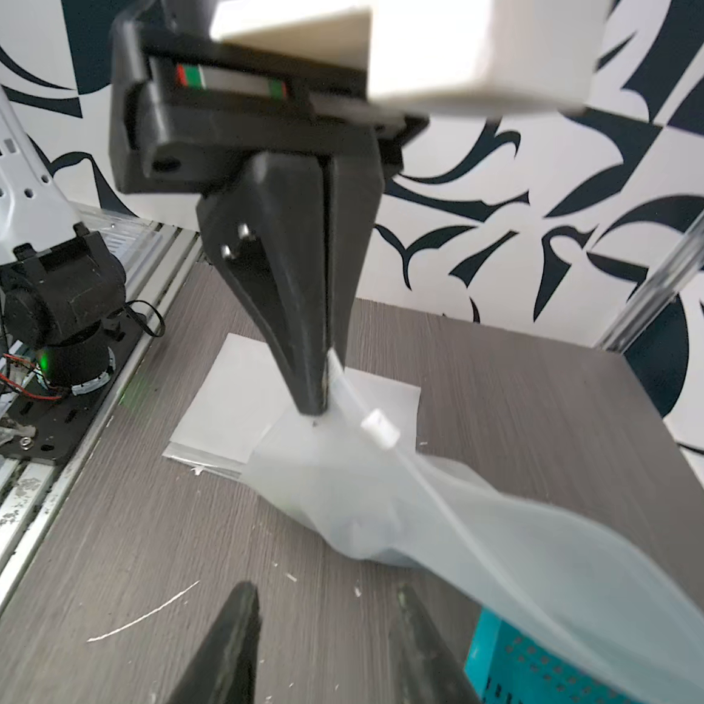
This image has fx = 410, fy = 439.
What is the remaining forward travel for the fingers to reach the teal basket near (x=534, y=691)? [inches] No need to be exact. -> 5in
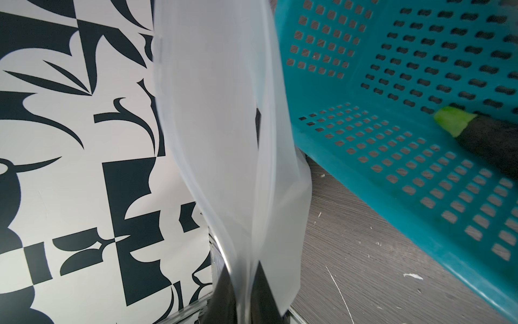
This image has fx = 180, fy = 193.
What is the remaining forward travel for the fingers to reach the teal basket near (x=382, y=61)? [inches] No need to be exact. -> 6in
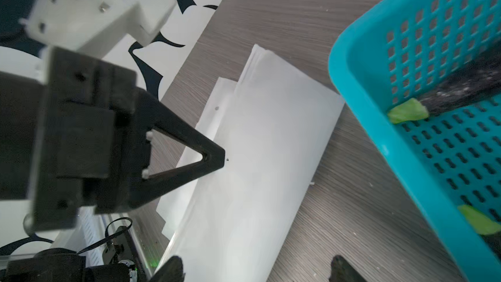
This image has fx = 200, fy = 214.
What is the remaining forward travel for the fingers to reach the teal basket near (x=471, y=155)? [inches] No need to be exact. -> 4in
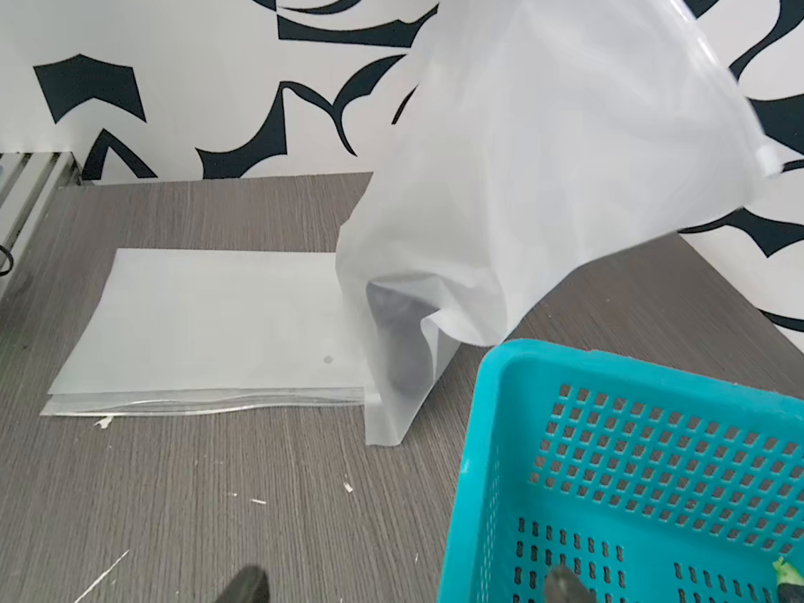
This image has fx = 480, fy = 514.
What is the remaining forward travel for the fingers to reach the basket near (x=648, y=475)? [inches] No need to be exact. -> 6in
